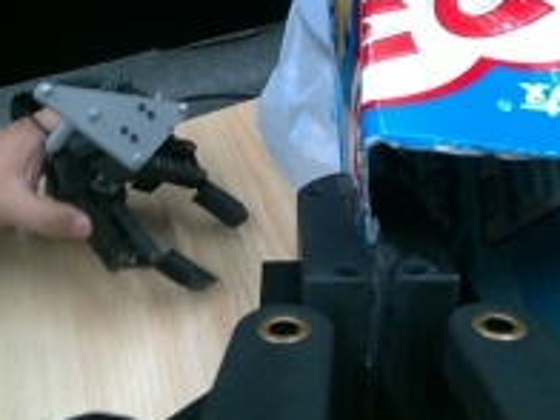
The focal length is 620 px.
What is the distance between the camera and the point at (292, 167)? In inches, please. Use a full sentence. Seen from the camera, the point at (292, 167) lies at a depth of 10.2 inches.
Tell me how far into the scene the point at (67, 315) sits, measured from the camera. In inches, please. Use a full sentence. The range from the camera to the point at (67, 315) is 17.5 inches.
Work out whether the point at (427, 315) or the point at (178, 175) is the more distant one. Use a full sentence. Of the point at (427, 315) and the point at (178, 175), the more distant from the viewpoint is the point at (178, 175).
